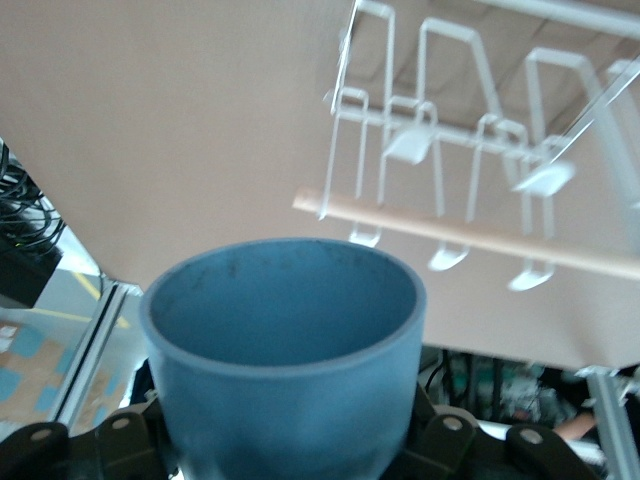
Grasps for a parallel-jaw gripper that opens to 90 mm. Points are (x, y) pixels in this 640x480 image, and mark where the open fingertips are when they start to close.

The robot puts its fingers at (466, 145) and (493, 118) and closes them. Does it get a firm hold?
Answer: No

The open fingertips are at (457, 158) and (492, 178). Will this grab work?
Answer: No

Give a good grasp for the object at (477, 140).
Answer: [[463, 164], [489, 164]]

